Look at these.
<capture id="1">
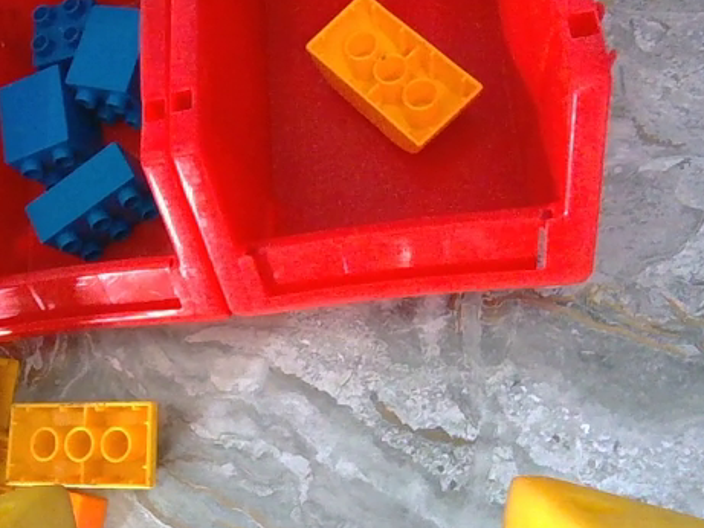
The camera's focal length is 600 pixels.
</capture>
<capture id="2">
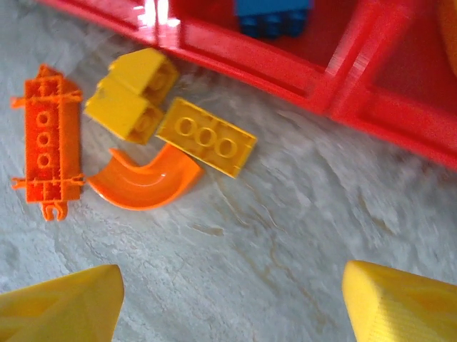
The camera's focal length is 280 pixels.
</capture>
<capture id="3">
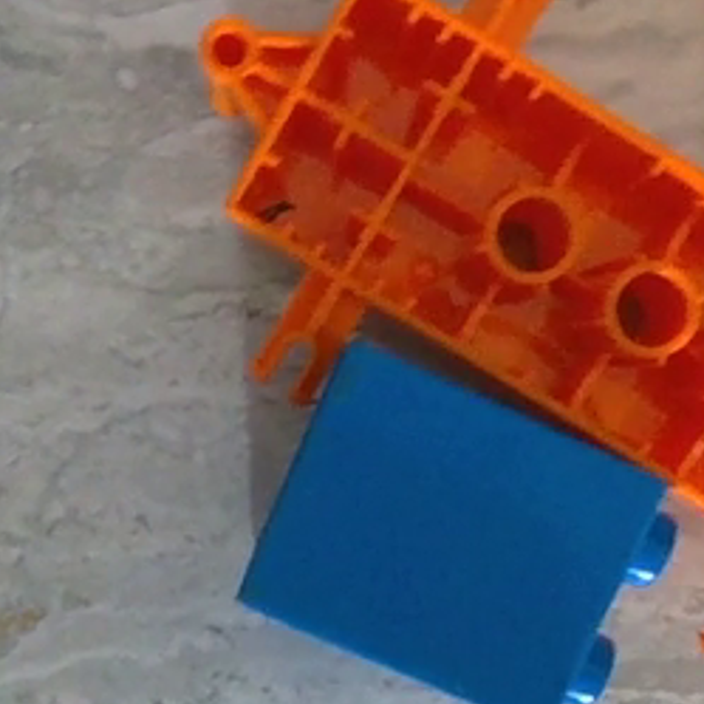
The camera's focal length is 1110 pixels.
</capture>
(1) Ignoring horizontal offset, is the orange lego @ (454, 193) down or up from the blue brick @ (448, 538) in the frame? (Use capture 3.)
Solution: up
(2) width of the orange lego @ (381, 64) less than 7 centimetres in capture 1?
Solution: yes
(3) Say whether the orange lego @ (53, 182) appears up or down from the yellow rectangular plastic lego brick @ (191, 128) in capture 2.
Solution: down
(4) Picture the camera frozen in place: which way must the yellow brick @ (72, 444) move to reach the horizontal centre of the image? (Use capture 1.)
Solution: right
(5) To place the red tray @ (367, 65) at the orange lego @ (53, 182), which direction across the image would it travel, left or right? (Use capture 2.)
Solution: left
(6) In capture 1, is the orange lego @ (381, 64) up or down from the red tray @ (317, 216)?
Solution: up
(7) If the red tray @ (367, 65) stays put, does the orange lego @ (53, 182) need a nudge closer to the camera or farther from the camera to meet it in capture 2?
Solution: closer
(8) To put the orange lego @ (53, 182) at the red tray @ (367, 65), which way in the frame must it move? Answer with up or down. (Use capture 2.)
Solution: up
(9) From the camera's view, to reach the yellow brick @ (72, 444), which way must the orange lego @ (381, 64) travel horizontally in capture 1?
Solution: left
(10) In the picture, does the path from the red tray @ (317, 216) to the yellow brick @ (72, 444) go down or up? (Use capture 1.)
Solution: down
